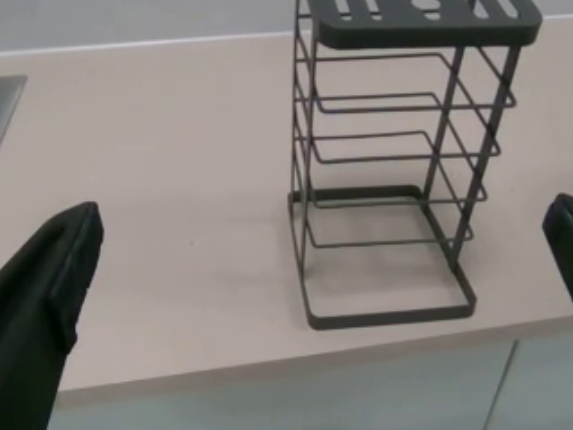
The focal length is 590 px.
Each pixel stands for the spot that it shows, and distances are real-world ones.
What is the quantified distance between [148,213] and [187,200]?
0.04m

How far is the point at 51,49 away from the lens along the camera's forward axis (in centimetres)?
82.0

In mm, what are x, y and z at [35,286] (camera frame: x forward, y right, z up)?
(100, -43, -12)

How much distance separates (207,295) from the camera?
0.41 m

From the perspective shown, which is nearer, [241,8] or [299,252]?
[299,252]

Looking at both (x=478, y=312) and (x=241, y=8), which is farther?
(x=241, y=8)

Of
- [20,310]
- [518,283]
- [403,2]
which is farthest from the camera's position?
[518,283]

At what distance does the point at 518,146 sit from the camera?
59.5cm

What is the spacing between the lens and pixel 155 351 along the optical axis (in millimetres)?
369

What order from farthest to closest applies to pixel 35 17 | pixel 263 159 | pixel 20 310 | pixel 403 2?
pixel 35 17 > pixel 263 159 > pixel 403 2 > pixel 20 310

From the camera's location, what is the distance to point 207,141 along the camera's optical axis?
60.4cm

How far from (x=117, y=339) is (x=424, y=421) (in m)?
0.26

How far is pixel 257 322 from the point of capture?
391 millimetres

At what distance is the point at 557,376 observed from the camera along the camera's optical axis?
1.528 feet

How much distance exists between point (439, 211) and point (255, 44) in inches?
17.92

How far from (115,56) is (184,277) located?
479 millimetres

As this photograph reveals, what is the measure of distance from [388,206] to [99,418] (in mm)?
282

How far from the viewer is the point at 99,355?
0.37 meters

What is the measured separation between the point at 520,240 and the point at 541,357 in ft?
0.30

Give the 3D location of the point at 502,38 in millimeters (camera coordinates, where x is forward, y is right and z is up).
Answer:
(293, 106, 86)

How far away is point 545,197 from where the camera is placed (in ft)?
1.71

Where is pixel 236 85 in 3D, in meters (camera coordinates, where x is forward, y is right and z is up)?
(0.723, -0.061, 0.156)
